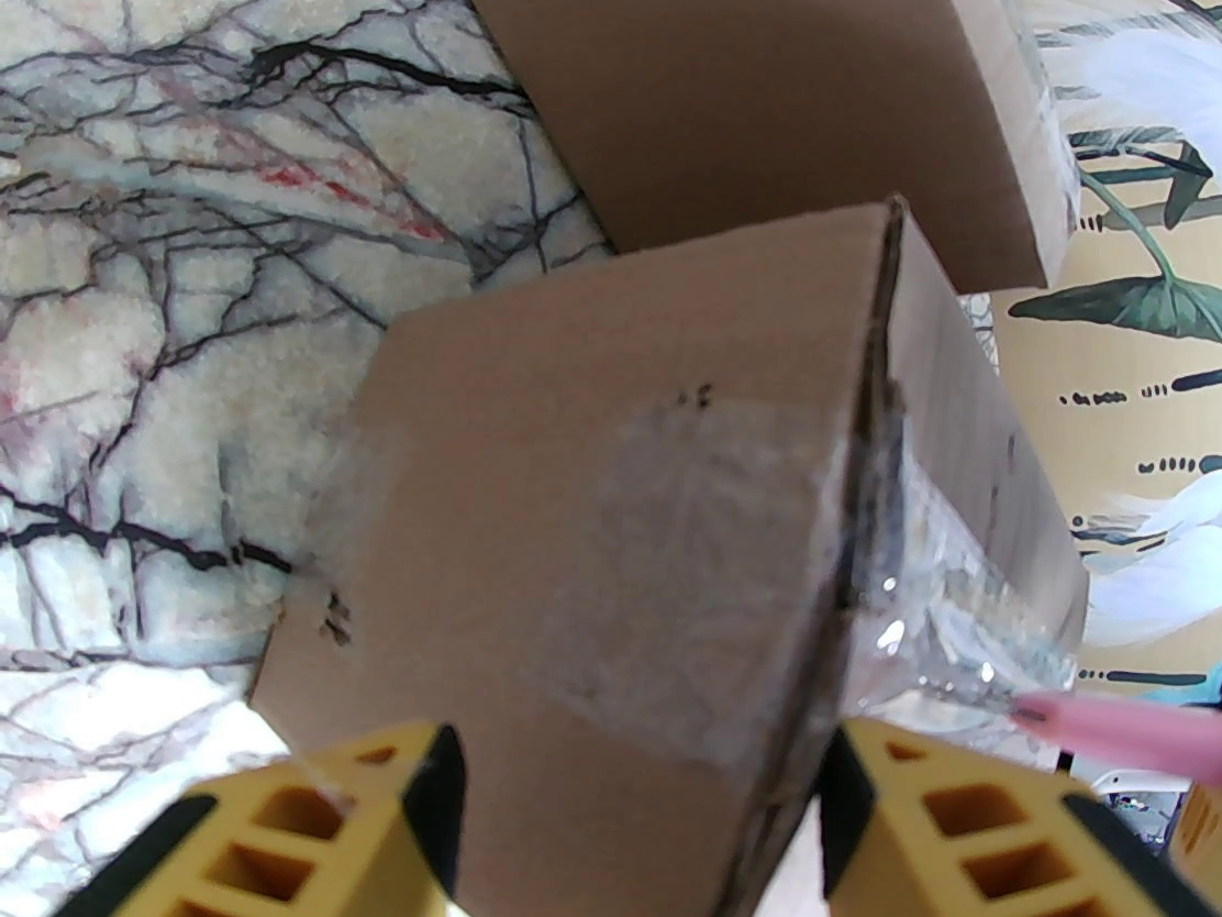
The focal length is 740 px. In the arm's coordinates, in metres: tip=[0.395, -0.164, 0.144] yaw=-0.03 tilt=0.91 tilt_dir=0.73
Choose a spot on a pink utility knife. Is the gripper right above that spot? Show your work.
Pink utility knife: pixel (1203, 744)
Spot straight below the gripper: (518, 699)
Gap right in the image ≈ 0.052 m
Gap up in the image ≈ -0.010 m
Image right, in the arm's axes = (cos(yaw), sin(yaw)) = (cos(-0.03), sin(-0.03)) = (1.000, -0.030)
Image up, in the arm's axes = (-sin(yaw), cos(yaw)) = (0.030, 1.000)
Move = gap right × image right + gap up × image up = 0.052 × (1.000, -0.030) + (-0.010) × (0.030, 1.000) = (0.052, -0.012) m
New position = tip + move = (0.395, -0.164) + (0.052, -0.012) = (0.447, -0.176) m
Length of the move = √(0.052² + (-0.012)²) = 0.053 m
Lined up (within 0.02 m)? 0.053 ≥ 0.02, so no
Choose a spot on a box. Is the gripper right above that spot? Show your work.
Box: pixel (598, 526)
Spot straight below the gripper: (518, 699)
Gap right in the image ≈ 0.013 m
Gap up in the image ≈ 0.027 m
Image right, in the arm's axes = (cos(yaw), sin(yaw)) = (cos(-0.03), sin(-0.03)) = (1.000, -0.030)
Image up, in the arm's axes = (-sin(yaw), cos(yaw)) = (0.030, 1.000)
Move = gap right × image right + gap up × image up = 0.013 × (1.000, -0.030) + 0.027 × (0.030, 1.000) = (0.014, 0.027) m
New position = tip + move = (0.395, -0.164) + (0.014, 0.027) = (0.409, -0.137) m
Length of the move = √(0.014² + 0.027²) = 0.030 m
Lined up (within 0.02 m)? 0.030 ≥ 0.02, so no
